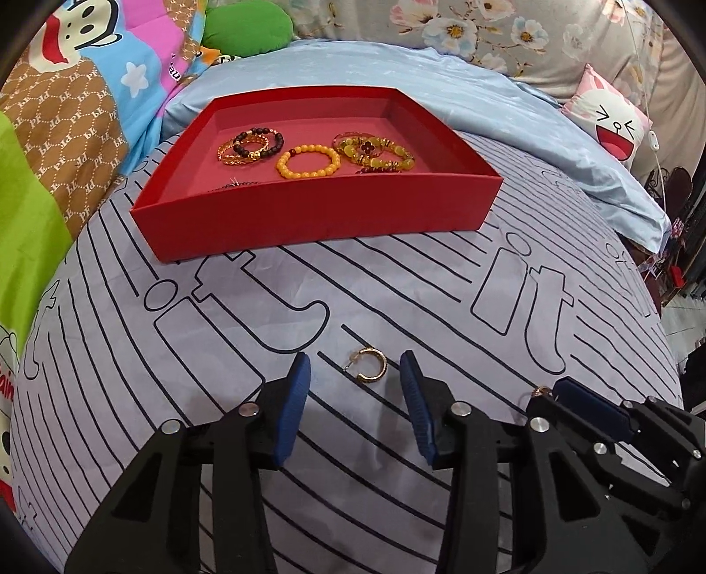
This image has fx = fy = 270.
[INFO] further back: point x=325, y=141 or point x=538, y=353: point x=325, y=141
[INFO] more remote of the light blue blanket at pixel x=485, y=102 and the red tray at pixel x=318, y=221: the light blue blanket
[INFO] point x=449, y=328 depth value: 5.7 inches
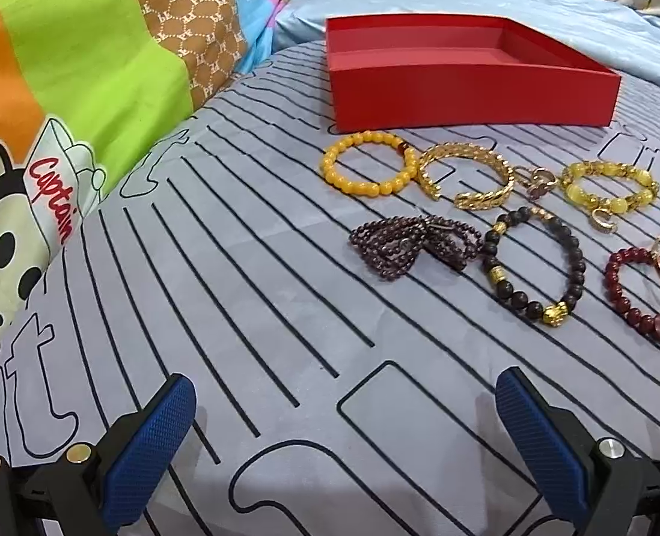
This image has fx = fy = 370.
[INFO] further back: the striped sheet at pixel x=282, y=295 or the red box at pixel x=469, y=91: the red box
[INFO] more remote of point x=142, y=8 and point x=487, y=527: point x=142, y=8
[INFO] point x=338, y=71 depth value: 8.6 inches
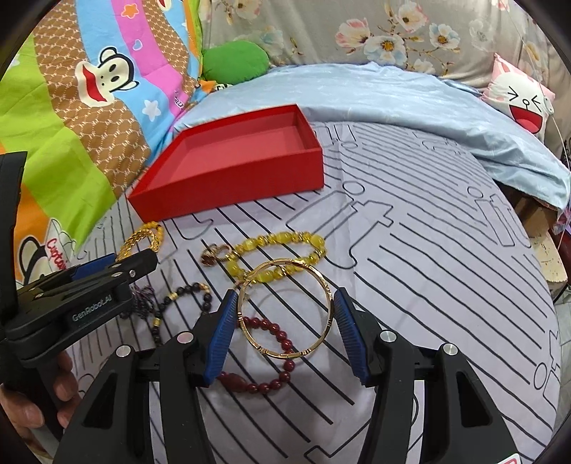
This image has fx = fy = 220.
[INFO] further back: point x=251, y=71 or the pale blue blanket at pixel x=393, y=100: point x=251, y=71
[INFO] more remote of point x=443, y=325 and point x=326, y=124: point x=326, y=124
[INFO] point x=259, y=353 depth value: 5.5 inches
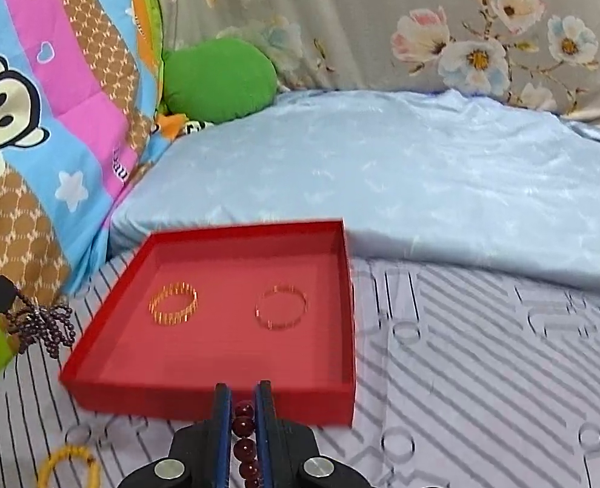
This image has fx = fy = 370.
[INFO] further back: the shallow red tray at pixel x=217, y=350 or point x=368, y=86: point x=368, y=86
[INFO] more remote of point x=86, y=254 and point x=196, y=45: point x=196, y=45
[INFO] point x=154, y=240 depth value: 17.9 inches
